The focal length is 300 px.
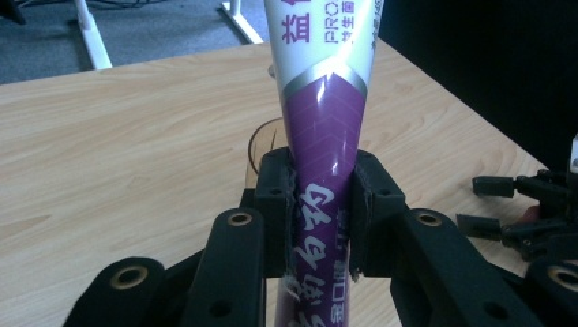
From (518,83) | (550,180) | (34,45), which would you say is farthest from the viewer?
(34,45)

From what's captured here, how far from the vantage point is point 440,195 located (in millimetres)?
352

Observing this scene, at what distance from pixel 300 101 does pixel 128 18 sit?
186.4cm

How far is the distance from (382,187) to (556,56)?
4.006ft

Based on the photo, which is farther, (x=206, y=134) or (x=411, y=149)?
(x=411, y=149)

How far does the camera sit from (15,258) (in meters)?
0.229

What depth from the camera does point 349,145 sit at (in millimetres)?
88

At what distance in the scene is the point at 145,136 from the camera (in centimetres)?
32.6

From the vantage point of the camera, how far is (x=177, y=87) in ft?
1.264

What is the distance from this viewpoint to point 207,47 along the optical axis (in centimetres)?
152.8

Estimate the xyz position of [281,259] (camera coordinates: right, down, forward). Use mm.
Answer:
(-2, 26, 80)

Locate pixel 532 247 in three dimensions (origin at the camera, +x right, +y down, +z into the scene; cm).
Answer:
(21.0, 7.2, 25.3)

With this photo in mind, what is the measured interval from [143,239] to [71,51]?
1473 mm

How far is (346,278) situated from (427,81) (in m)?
0.505

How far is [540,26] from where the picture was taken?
0.941 m

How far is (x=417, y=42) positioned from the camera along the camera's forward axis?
4.374ft

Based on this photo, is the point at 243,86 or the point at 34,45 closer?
the point at 243,86

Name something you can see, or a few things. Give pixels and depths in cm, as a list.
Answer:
- tube (321, 128): 8.5 cm
